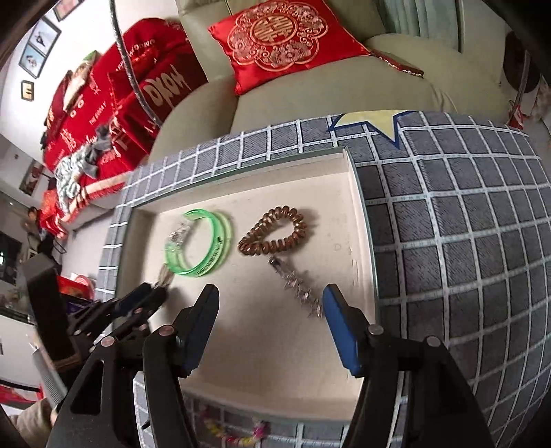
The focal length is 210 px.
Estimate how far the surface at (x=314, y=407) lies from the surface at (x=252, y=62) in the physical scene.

0.716 metres

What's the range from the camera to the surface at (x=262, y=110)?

0.445 metres

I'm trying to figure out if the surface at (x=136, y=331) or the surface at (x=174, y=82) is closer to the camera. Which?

the surface at (x=136, y=331)

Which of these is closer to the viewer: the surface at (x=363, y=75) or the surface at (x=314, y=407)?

the surface at (x=314, y=407)

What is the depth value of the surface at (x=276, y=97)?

0.442 metres

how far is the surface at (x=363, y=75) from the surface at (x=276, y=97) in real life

0.220 metres

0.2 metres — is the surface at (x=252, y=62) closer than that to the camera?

no

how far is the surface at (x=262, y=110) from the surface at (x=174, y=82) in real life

0.657 metres

